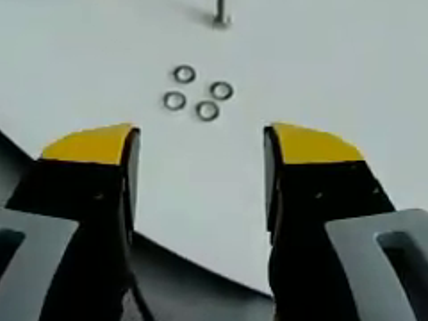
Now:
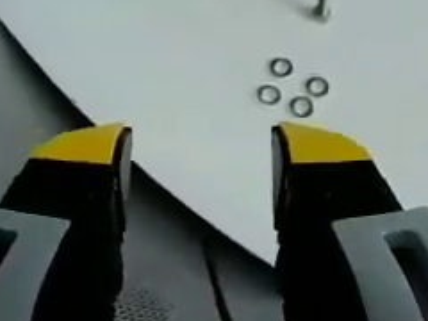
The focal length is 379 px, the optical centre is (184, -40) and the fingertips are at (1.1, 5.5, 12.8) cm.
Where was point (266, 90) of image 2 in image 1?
[171, 96]
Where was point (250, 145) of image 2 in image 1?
[161, 150]
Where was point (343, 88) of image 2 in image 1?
[248, 90]
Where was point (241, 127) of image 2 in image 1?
[153, 132]
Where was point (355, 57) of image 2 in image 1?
[260, 61]
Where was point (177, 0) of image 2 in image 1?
[82, 16]
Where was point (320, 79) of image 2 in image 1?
[223, 83]
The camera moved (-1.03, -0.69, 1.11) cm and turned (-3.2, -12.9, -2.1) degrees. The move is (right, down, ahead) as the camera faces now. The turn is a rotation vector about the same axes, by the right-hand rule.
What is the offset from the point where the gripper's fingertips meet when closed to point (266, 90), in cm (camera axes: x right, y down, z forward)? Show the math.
In image 1: (171, 96)
Lens distortion: too large to triangulate
Depth by eye ≈ 27.3 cm
Right of the camera ≈ 6.3 cm
Down from the camera ≈ 10.0 cm
From the fingertips = (right, down, depth) - fingertips = (6.3, 10.0, 27.3) - (1.1, 5.5, 12.8) = (5.2, 4.5, 14.5) cm
Would the fingertips close on that exact spot? no
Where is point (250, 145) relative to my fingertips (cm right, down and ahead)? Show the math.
In image 1: (161, 150)
Lens distortion: too large to triangulate
Depth by eye ≈ 24.2 cm
Right of the camera ≈ 4.7 cm
Down from the camera ≈ 13.1 cm
From the fingertips = (right, down, depth) - fingertips = (4.7, 13.1, 24.2) - (1.1, 5.5, 12.8) = (3.6, 7.6, 11.4) cm
Would the fingertips close on that exact spot? no
